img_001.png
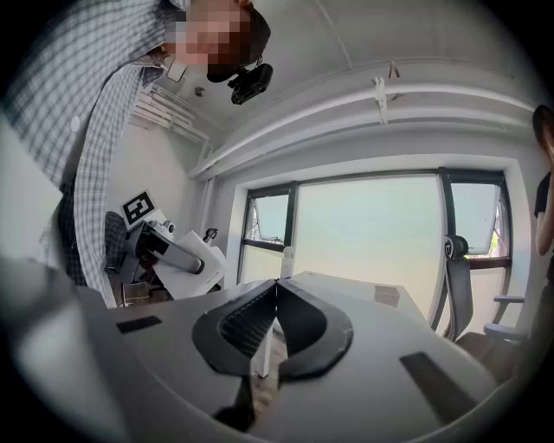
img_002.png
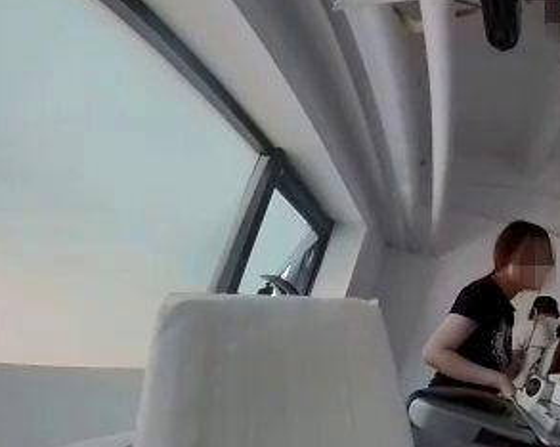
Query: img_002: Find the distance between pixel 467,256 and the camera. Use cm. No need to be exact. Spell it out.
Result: Two hundred forty-six centimetres
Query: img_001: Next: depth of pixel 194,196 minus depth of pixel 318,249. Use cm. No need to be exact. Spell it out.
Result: Eighty-nine centimetres
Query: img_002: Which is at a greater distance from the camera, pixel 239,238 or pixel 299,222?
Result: Pixel 299,222
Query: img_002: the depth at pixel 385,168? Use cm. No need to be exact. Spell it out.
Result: One hundred seventy-three centimetres
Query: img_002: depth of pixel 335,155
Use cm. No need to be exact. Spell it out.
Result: One hundred forty-three centimetres
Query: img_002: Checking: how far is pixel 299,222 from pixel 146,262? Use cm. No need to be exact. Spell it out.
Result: One hundred twenty-two centimetres
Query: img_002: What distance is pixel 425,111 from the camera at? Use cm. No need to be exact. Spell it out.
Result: One hundred forty-six centimetres
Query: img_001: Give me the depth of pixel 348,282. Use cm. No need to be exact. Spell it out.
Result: Eighty-three centimetres
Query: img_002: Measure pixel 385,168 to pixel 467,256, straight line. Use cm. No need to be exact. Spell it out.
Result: One hundred forty-eight centimetres
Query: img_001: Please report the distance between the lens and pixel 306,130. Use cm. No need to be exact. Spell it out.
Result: Ninety-eight centimetres
